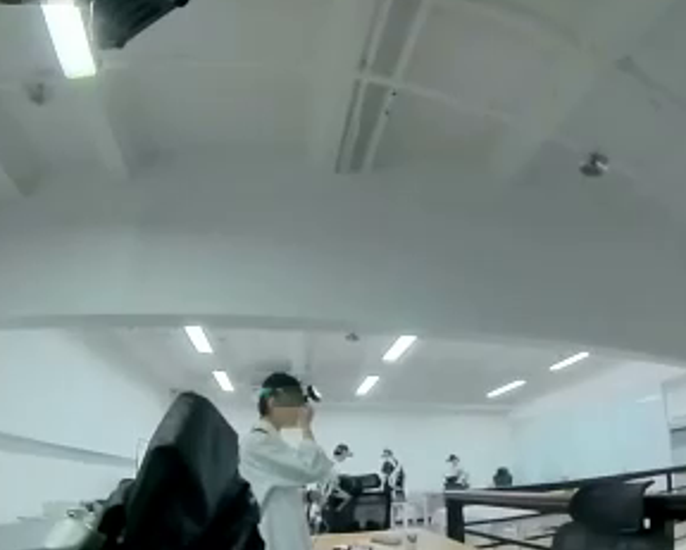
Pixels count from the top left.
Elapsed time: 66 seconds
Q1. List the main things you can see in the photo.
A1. People, ceiling lights, black chair, railing, tabletop

Q2. Work out how far the point near (186, 508) is from the camera's viewpoint. Answer in meters.
A2. 0.17 metres.

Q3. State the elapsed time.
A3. 66 seconds

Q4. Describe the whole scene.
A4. A large white room is seen from a low angle, with much of the view taken up by the ceiling and its bright rectangular lights. A person in a light top stands near a dark, covered-looking shape, raising a hand towards a device on their head. Several other people are further back, and a dark railing runs along the right side.

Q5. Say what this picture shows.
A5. A person in a light-coloured top stands with a device on their head in a large white room, with other people in the background.

